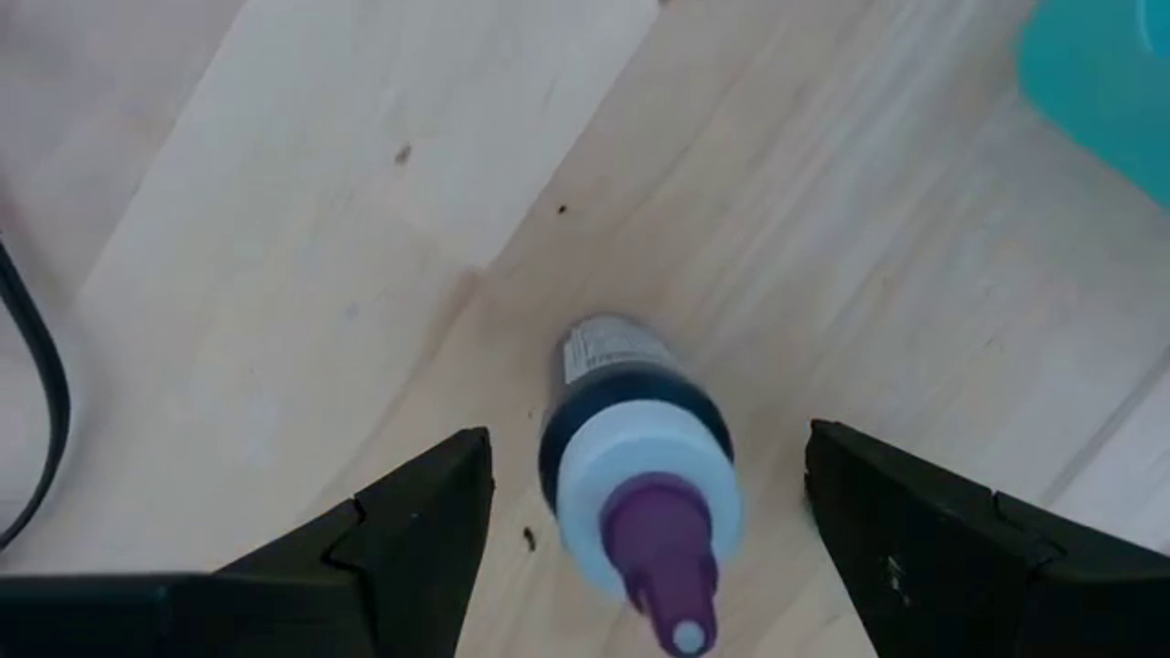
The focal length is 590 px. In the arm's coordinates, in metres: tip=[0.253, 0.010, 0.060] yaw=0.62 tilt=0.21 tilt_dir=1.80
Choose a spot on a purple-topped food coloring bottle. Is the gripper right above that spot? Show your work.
Purple-topped food coloring bottle: pixel (640, 479)
Where the gripper would land: (644, 438)
Gap right in the image ≈ -0.005 m
Gap up in the image ≈ 0.003 m
Image right, in the arm's axes = (cos(yaw), sin(yaw)) = (cos(0.62), sin(0.62)) = (0.814, 0.581)
Image up, in the arm's axes = (-sin(yaw), cos(yaw)) = (-0.581, 0.814)
Move = gap right · image right + gap up · image up = -0.005 · (0.814, 0.581) + 0.003 · (-0.581, 0.814) = (-0.006, 0.000) m
New position = tip + move = (0.253, 0.010) + (-0.006, 0.000) = (0.247, 0.010) m
Length of the move = √((-0.006)² + 0.000²) = 0.006 m
Lined up (within 0.02 m)? 0.006 < 0.02, so yes
